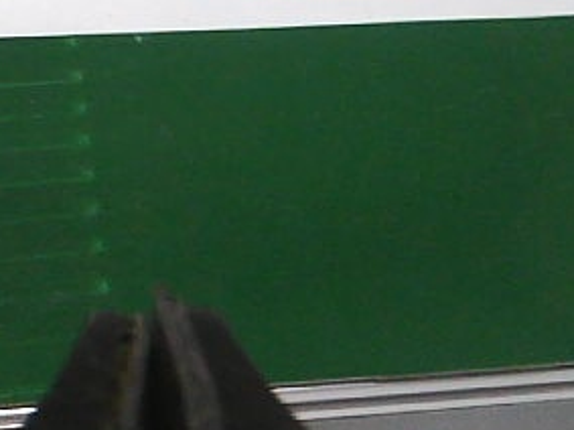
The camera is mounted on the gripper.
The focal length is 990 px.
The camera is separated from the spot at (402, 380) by 308 millimeters.
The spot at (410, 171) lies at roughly 355 millimeters from the camera.
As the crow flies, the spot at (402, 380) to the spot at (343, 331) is 22 millimeters.
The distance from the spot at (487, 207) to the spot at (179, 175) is 105 millimeters.
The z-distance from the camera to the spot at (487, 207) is 351 millimeters.
